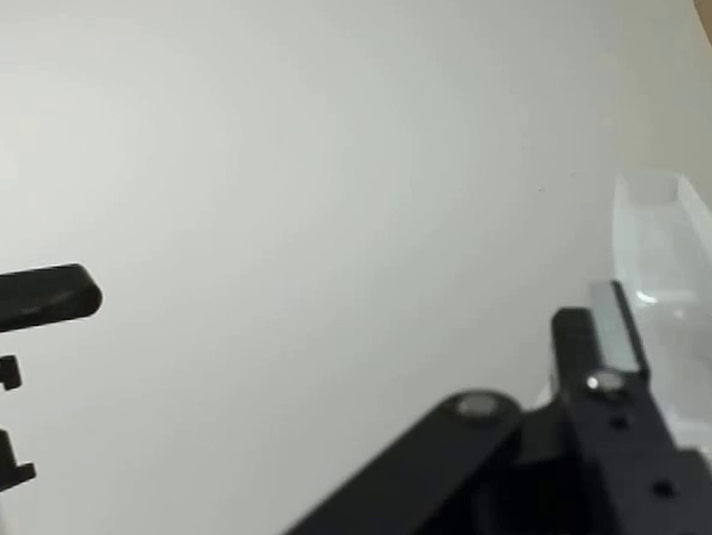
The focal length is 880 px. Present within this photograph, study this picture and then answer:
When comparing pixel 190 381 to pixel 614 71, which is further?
pixel 190 381

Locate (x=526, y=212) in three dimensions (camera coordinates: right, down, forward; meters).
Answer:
(0.221, -0.072, 1.128)

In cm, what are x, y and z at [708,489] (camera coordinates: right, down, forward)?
(3.9, 2.5, 9.3)

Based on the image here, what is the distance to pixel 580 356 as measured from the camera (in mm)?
137

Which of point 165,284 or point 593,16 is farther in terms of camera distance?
point 165,284

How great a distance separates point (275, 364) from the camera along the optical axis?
126.8 cm

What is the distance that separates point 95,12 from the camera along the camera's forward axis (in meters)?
1.309

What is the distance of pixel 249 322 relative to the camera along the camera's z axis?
50.23 inches

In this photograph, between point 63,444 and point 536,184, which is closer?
point 536,184

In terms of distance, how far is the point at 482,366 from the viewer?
1169mm

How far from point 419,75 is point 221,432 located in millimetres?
574

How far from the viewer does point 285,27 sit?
1.217 meters

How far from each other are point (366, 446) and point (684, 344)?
1.091 metres

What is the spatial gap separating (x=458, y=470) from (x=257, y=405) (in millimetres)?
1197

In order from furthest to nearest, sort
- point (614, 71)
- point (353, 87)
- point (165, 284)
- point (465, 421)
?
point (165, 284) > point (353, 87) > point (614, 71) > point (465, 421)

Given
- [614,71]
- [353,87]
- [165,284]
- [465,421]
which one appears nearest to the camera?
[465,421]

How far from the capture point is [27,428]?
4.625ft

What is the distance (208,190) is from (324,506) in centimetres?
119.6

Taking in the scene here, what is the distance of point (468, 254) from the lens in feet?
3.803

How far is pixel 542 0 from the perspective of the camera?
109.6 cm

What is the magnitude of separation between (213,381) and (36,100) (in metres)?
0.474

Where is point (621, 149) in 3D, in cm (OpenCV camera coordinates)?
(33.6, -15.0, 107.9)

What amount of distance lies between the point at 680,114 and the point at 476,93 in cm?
26.5
